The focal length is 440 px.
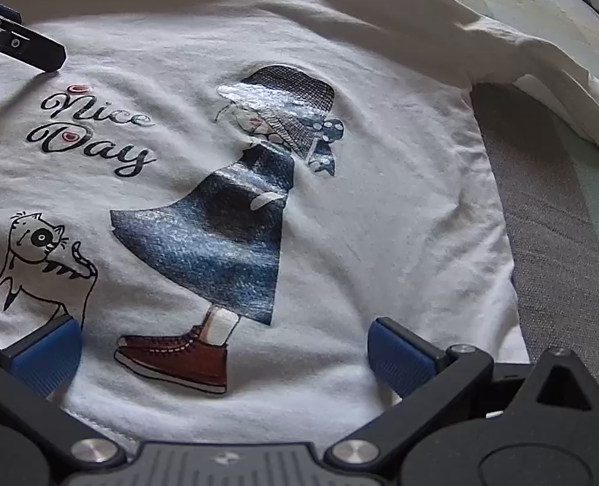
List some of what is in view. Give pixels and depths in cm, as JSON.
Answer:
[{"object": "white shirt", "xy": [182, 181], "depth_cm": 18.8}]

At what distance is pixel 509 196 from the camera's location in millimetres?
223

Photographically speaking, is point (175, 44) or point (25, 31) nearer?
point (25, 31)

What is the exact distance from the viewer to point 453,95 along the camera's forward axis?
266 millimetres

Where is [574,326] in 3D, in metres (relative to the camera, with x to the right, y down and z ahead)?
(0.131, 0.040, 0.178)

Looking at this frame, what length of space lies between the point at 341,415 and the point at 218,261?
7.3 cm

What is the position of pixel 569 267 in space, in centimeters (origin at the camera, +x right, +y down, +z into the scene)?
(14.2, 1.4, 20.0)

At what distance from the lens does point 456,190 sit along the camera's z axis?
0.214 m

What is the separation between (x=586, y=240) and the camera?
215 millimetres

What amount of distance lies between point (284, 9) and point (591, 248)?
0.266m

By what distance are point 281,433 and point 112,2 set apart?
1.098 ft

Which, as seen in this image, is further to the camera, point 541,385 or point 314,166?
point 314,166

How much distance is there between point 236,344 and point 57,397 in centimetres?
6.3

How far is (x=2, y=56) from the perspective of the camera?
9.06 inches

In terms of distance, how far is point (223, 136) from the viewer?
0.686 feet

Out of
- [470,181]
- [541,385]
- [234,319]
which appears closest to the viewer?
[541,385]

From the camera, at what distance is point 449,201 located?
20.8 cm

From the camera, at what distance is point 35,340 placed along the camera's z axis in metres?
0.096
